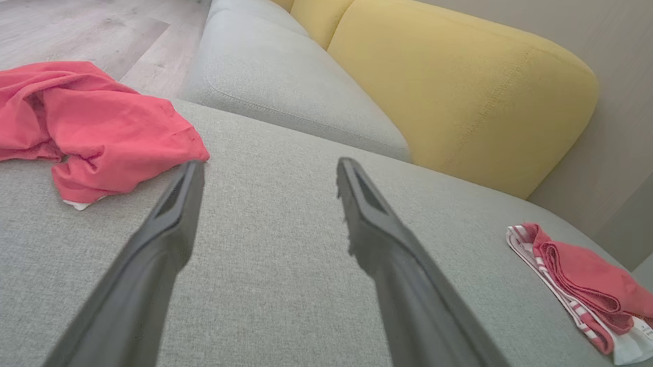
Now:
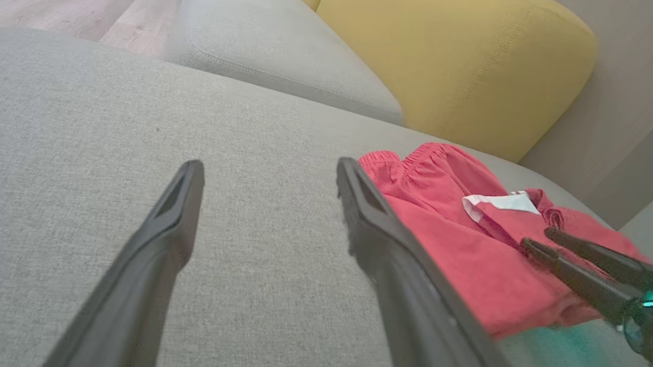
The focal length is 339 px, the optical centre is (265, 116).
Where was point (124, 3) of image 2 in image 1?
[146, 42]
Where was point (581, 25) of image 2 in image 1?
[581, 65]
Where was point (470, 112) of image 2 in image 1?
[476, 150]
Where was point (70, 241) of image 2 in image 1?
[99, 258]
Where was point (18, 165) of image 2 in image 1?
[57, 192]
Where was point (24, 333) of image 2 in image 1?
[60, 333]
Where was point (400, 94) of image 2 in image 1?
[408, 131]
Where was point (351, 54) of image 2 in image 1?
[359, 92]
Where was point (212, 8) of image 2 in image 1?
[228, 50]
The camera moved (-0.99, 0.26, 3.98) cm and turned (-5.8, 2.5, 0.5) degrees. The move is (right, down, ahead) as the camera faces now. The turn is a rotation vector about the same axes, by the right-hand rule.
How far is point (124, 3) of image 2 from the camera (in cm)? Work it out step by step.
Same point in image 1: (146, 42)
Lens distortion: small
With the camera's turn undone = (146, 42) rotated by (5.8, -2.5, -0.5) degrees = (125, 5)
Parallax in y = 5 - 3 = 2 px, too small to triangulate
Depth ~ 166.3 cm
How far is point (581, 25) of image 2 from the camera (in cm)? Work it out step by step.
Same point in image 1: (581, 65)
Lens distortion: too large to triangulate
Depth ~ 68.8 cm
